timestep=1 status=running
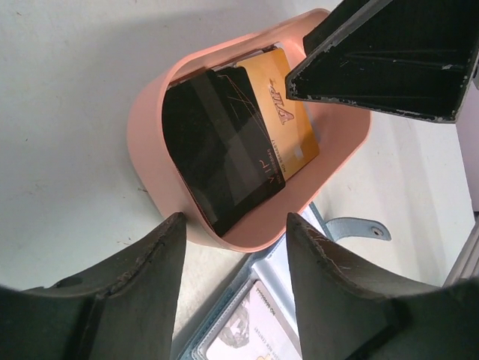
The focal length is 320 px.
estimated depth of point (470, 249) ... 0.542 meters
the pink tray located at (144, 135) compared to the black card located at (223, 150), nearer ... the pink tray
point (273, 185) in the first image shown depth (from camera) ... 0.217 meters
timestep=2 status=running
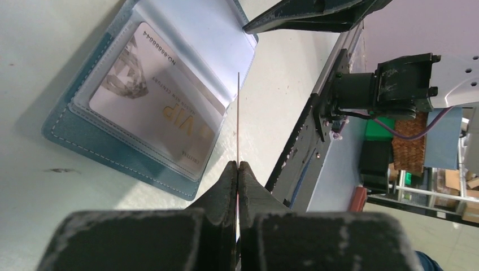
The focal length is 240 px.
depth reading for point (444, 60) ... 0.323 meters
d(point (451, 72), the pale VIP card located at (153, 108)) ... 0.378 meters
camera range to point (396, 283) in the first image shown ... 0.069 meters
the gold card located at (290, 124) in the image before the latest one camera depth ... 0.235 meters
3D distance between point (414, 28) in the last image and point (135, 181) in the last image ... 0.714 meters
